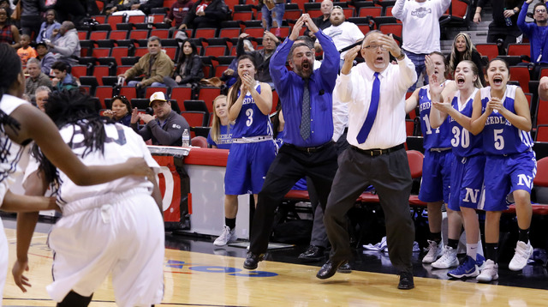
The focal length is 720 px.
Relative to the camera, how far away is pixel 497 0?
1066 cm

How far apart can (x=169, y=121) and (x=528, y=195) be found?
457cm

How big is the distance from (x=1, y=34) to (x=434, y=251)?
11406 millimetres

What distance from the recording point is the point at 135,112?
8.75m

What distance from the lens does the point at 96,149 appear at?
3.10m

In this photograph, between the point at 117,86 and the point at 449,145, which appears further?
the point at 117,86

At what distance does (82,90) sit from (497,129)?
3821 millimetres

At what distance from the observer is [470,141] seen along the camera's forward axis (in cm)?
625

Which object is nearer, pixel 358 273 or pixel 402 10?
pixel 358 273

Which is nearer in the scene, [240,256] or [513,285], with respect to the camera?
[513,285]

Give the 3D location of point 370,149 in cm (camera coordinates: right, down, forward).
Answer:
(76, -3, 565)

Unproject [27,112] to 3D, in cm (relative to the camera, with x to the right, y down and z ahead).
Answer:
(-96, -16, 281)

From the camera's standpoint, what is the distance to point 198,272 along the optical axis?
6316 millimetres

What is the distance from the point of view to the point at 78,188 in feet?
10.1

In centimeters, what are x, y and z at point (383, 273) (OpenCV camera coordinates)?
(96, 105, 630)

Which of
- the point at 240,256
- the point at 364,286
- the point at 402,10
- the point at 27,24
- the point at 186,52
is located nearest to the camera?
the point at 364,286

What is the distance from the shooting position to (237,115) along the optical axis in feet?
24.2

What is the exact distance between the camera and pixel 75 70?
49.7 ft

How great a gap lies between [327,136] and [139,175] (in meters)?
3.41

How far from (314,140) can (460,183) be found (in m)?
1.32

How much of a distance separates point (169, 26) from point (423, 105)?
10.5 m

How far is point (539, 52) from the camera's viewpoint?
9.82 meters

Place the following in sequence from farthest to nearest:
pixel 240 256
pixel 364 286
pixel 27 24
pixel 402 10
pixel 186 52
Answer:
pixel 27 24, pixel 186 52, pixel 402 10, pixel 240 256, pixel 364 286
